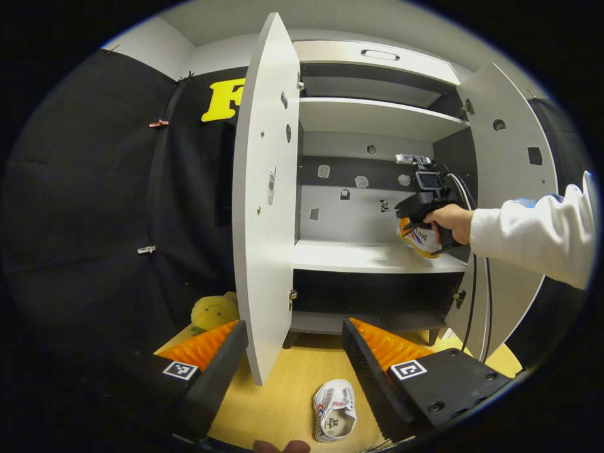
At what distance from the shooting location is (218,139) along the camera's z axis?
2.645 feet

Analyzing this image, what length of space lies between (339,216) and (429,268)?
366 millimetres

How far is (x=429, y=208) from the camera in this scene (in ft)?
1.098

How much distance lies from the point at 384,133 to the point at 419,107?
0.250m

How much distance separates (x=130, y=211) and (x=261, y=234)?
2.721ft

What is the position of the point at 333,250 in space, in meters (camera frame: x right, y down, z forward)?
(0.093, 0.078, 0.575)

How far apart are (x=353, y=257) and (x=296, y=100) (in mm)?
460

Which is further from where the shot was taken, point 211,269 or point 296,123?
point 211,269

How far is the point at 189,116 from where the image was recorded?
76.9cm

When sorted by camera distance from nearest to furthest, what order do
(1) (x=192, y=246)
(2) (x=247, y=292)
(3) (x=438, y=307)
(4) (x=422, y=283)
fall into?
(2) (x=247, y=292), (3) (x=438, y=307), (4) (x=422, y=283), (1) (x=192, y=246)

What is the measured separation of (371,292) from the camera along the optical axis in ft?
2.051

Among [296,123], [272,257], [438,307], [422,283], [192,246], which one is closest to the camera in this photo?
[272,257]

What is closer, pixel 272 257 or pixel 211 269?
pixel 272 257

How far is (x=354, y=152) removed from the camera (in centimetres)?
64.5

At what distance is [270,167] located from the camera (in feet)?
0.846

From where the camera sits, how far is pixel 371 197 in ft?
2.184

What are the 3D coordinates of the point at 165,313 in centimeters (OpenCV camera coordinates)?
(-74.1, 53.7, 81.3)

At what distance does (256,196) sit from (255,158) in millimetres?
50

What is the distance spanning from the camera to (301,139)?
0.604 meters

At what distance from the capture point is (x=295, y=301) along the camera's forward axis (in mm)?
571

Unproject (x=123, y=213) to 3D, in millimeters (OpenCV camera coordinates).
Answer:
(-775, -66, 614)

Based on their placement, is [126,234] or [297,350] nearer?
[297,350]

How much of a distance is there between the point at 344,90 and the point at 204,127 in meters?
0.672
